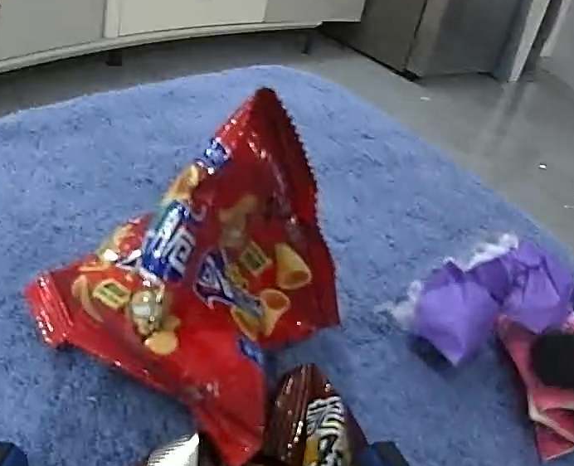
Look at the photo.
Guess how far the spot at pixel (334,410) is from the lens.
I'd say 11.4 centimetres.
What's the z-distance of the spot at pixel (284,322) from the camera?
The depth is 15.7 centimetres.
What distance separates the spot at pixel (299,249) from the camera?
Approximately 14.6 centimetres.
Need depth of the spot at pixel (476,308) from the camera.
I'd estimate 16.1 centimetres.
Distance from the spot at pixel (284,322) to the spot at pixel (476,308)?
It comes to 6.5 centimetres.
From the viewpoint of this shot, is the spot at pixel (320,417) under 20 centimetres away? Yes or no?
Yes
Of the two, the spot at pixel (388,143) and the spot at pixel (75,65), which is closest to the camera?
The spot at pixel (388,143) is closest.
